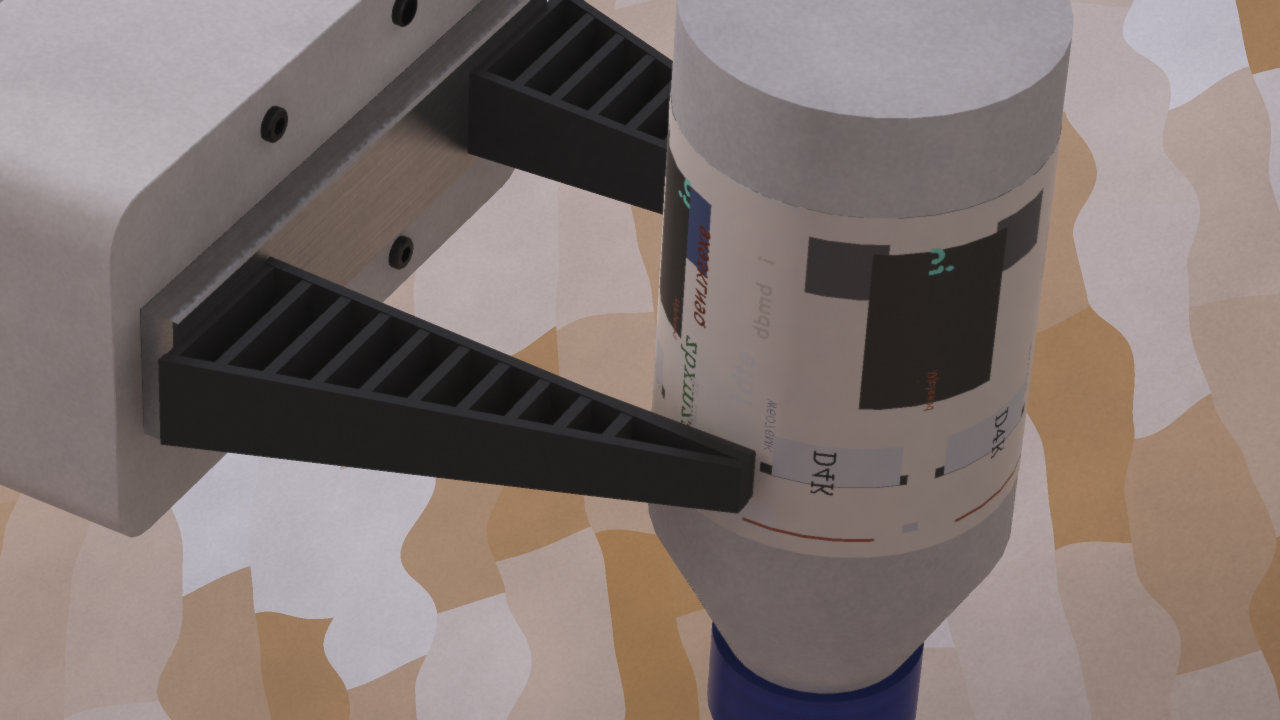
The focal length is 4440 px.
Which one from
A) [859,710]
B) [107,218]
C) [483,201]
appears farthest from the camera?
[483,201]

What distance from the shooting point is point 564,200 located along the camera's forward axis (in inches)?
35.94

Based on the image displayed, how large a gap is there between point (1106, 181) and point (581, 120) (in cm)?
25.3

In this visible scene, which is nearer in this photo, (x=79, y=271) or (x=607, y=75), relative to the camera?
(x=79, y=271)

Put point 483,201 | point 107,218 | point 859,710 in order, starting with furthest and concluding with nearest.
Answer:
1. point 483,201
2. point 859,710
3. point 107,218

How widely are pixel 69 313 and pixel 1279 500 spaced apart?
0.943 feet

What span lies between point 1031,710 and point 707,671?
0.211 feet

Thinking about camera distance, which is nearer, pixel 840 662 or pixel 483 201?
pixel 840 662

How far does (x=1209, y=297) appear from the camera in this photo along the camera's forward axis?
837 mm

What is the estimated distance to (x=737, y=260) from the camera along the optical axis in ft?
1.846

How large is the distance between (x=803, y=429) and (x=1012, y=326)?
0.030 meters

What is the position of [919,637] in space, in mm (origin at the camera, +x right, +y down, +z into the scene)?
(38, 38, 606)

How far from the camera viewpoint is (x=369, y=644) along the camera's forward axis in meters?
0.845

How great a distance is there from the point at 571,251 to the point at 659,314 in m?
0.314

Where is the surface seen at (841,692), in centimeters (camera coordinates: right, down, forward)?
(2.8, 4.6, 61.6)

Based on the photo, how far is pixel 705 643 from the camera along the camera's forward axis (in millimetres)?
818

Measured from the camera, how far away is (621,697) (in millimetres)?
815

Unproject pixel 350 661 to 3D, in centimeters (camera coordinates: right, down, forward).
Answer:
(-5.5, 5.7, 84.4)

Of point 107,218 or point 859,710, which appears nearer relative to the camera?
point 107,218

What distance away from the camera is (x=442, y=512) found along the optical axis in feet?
2.831

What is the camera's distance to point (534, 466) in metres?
0.581

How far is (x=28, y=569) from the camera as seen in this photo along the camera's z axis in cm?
88.9

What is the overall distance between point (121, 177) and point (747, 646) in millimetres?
108
